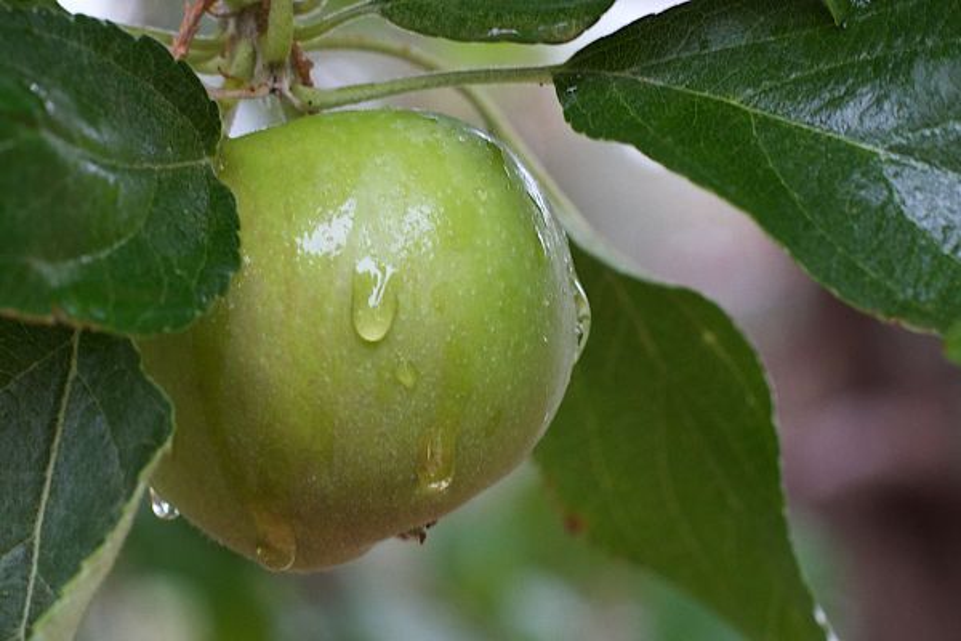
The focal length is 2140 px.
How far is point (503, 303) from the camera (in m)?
0.225
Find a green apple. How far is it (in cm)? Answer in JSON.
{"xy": [365, 338], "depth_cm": 22.0}
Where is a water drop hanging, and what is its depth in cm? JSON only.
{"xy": [373, 300], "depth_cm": 21.9}
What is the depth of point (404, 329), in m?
0.220
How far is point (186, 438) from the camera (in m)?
0.226
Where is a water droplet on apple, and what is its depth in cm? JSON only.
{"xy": [580, 316], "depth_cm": 25.3}
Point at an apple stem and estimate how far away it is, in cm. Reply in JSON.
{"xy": [420, 85], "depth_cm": 24.1}
